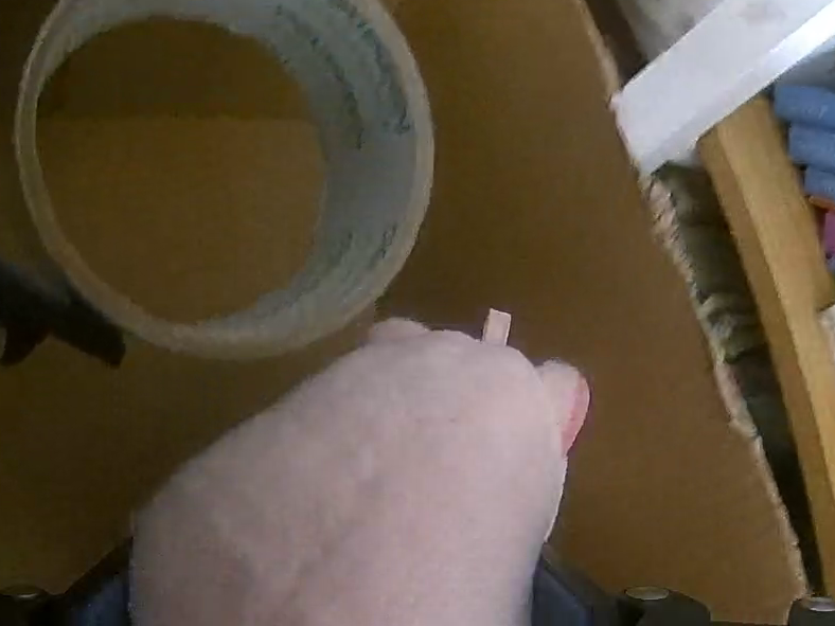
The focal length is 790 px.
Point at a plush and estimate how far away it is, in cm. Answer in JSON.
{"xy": [331, 572], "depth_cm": 10.9}
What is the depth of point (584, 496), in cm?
17.4
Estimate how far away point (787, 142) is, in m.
0.365
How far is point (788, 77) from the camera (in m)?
0.344
